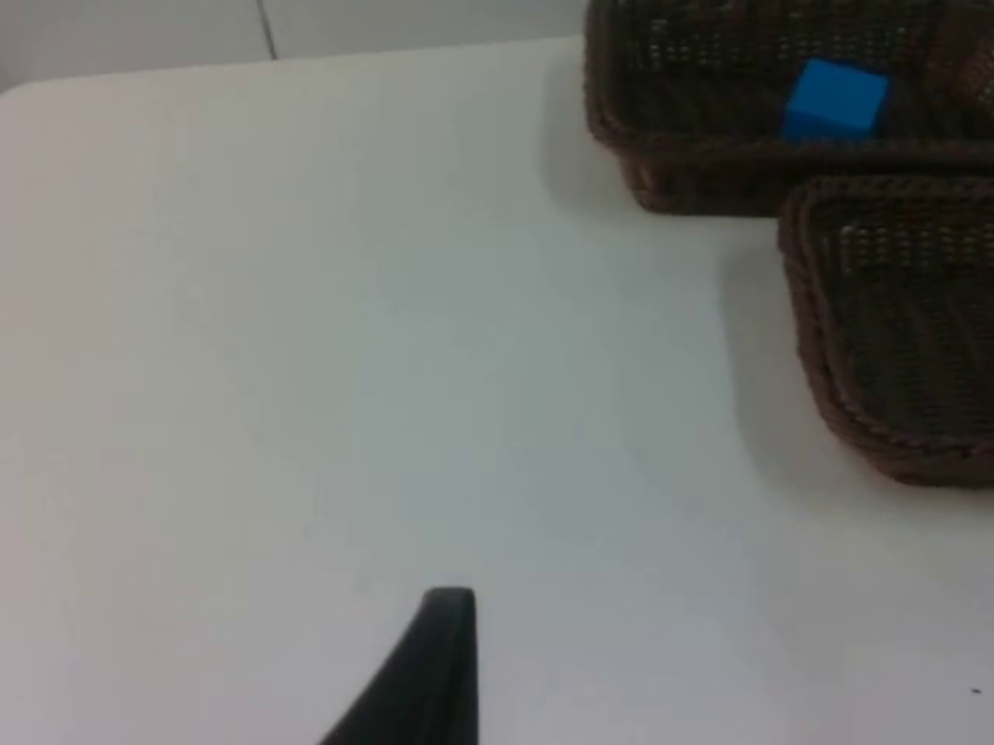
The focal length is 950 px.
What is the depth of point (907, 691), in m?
0.401
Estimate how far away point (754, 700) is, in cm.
40.0
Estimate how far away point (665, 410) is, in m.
0.503
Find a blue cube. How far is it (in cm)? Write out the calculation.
Pixel: (834, 100)
Edge pixels: (789, 97), (880, 112)
Span in pixels = sqrt((880 - 789)**2 + (112 - 97)**2) = 92 px
Real span ~ 5.2 cm
Distance from the camera = focal length * real span / span in pixels = 950 * 5.2 / 92 = 53.7 cm
